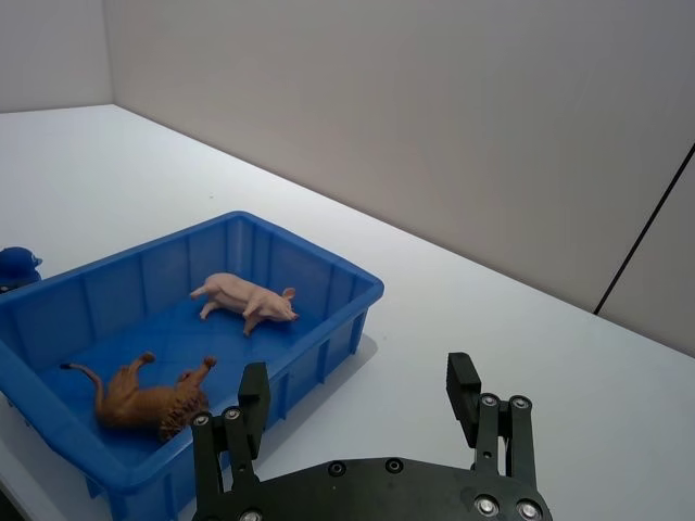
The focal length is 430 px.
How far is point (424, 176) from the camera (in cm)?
57.6
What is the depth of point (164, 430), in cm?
27.1
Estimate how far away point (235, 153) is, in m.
0.756
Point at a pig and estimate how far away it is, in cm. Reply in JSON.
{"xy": [247, 296], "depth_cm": 38.8}
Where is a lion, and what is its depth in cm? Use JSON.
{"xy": [148, 402], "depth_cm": 27.9}
